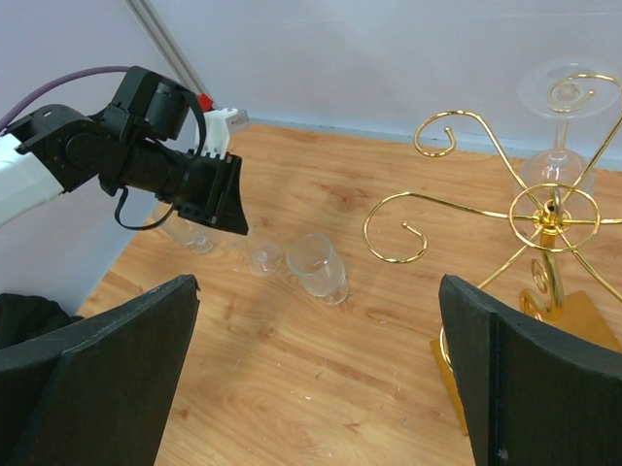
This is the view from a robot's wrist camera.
From the viewpoint of this photo, pixel [450, 385] is 52.8 cm away.
Of pixel [366, 338] and pixel [264, 77], the one farther from the camera is pixel [264, 77].
The estimated depth of pixel [306, 427] from the camera is 56.6 cm.
In this photo, of pixel [20, 219] and pixel [155, 207], the more distant one is pixel [155, 207].
Pixel [63, 186] appears at a camera distance of 40.6 cm.
The real-world distance between pixel [264, 77] and pixel [63, 186] is approximately 56.3 cm.
